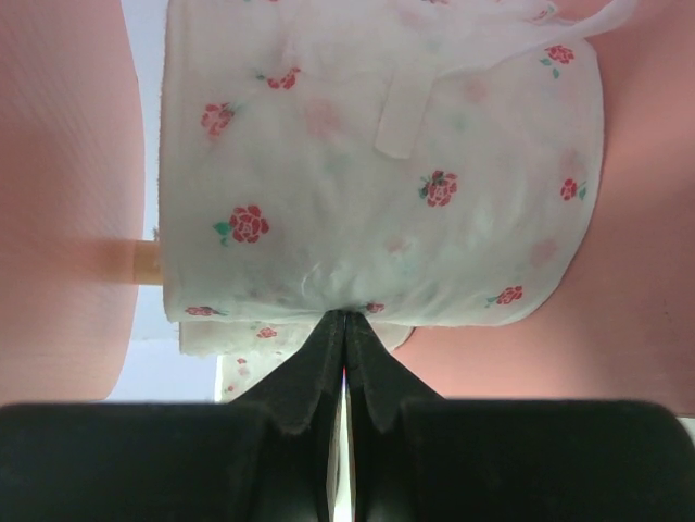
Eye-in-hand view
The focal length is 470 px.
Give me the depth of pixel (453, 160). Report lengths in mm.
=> That's 117 mm.
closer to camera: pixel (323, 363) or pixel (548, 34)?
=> Should be pixel (323, 363).
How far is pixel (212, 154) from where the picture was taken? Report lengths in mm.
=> Pixel (212, 154) sits about 107 mm away.
